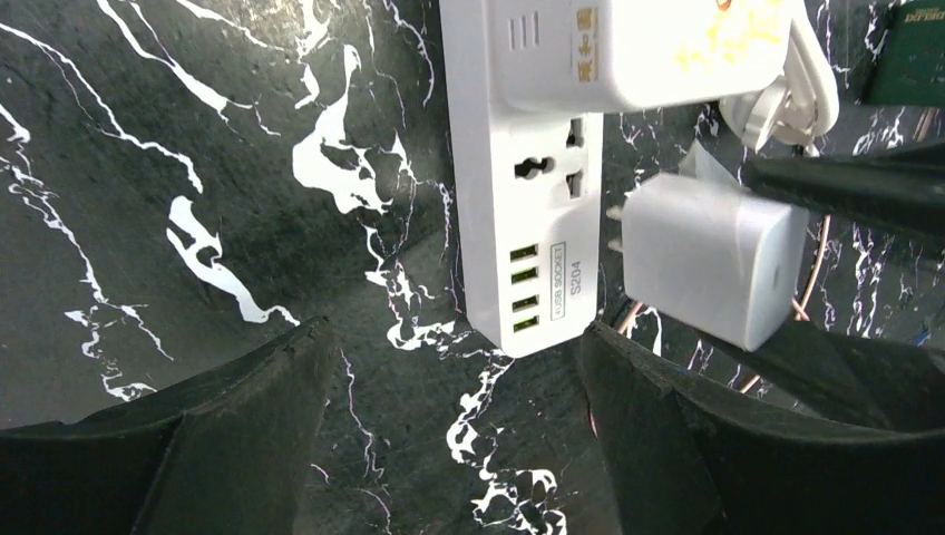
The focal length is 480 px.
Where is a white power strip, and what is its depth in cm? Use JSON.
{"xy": [526, 153], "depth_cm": 16.9}
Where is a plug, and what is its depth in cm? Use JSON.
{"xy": [710, 244], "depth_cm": 12.9}
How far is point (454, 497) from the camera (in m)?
0.26
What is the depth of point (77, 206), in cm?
14.1
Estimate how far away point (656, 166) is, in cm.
24.0
